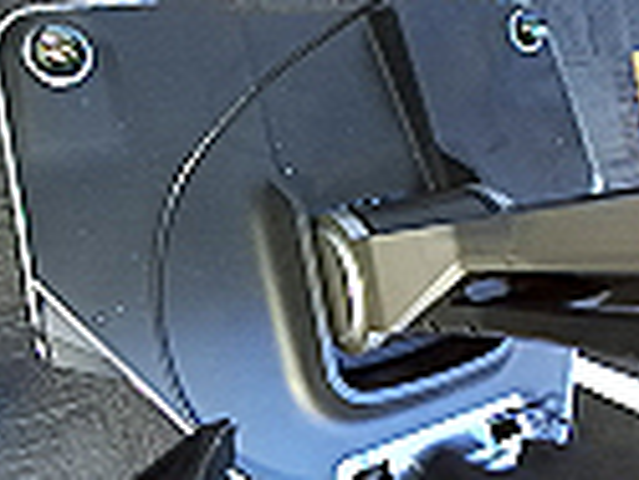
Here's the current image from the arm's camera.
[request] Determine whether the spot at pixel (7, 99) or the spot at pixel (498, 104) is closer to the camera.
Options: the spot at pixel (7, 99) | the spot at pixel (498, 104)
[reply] the spot at pixel (7, 99)
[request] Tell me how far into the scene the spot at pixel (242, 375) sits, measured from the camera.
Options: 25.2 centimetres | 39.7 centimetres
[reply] 39.7 centimetres
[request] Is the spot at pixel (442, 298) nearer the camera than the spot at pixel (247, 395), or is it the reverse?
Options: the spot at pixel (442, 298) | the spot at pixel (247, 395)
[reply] the spot at pixel (442, 298)
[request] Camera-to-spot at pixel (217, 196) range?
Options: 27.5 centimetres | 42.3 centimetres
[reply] 42.3 centimetres
